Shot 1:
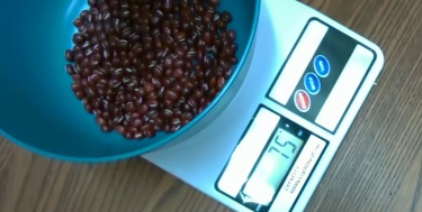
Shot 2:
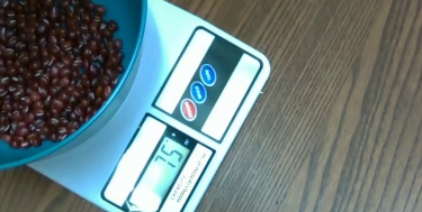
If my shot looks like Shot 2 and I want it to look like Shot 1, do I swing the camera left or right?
Left.
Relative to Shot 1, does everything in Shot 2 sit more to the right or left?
Left.
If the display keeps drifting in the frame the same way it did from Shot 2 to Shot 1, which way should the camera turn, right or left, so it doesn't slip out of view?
Right.
